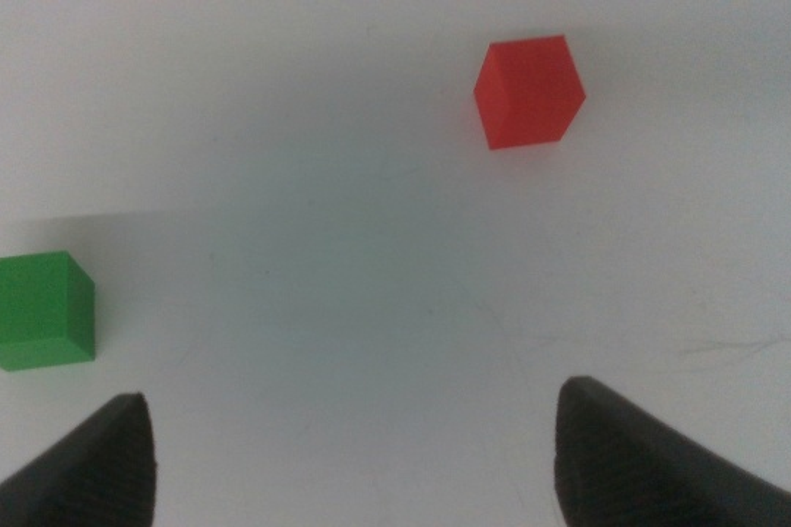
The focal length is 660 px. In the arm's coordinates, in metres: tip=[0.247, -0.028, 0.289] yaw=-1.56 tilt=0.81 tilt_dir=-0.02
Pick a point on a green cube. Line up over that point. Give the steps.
Green cube: at (32, 324)
Where the gripper would land: (345, 523)
Error right in the image ≈ -0.158 m
Error up in the image ≈ 0.099 m
Image right, in the arm's axes = (cos(yaw), sin(yaw)) = (cos(-1.56), sin(-1.56)) = (0.011, -1.000)
Image up, in the arm's axes = (-sin(yaw), cos(yaw)) = (1.000, 0.011)
Move = error right × image right + error up × image up = -0.158 × (0.011, -1.000) + 0.099 × (1.000, 0.011) = (0.097, 0.159) m
Goal = tip + move = (0.247, -0.028) + (0.097, 0.159) = (0.344, 0.131) m
Distance to move = √(0.097² + 0.159²) = 0.186 m
Already lined up (within 0.02 m)? 0.186 ≥ 0.02, so no
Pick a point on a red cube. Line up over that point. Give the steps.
Red cube: at (530, 95)
Where the gripper would land: (345, 523)
Error right in the image ≈ 0.125 m
Error up in the image ≈ 0.241 m
Image right, in the arm's axes = (cos(yaw), sin(yaw)) = (cos(-1.56), sin(-1.56)) = (0.011, -1.000)
Image up, in the arm's axes = (-sin(yaw), cos(yaw)) = (1.000, 0.011)
Move = error right × image right + error up × image up = 0.125 × (0.011, -1.000) + 0.241 × (1.000, 0.011) = (0.242, -0.122) m
Goal = tip + move = (0.247, -0.028) + (0.242, -0.122) = (0.489, -0.150) m
Distance to move = √(0.242² + (-0.122)²) = 0.271 m
Already lined up (within 0.02 m)? 0.271 ≥ 0.02, so no
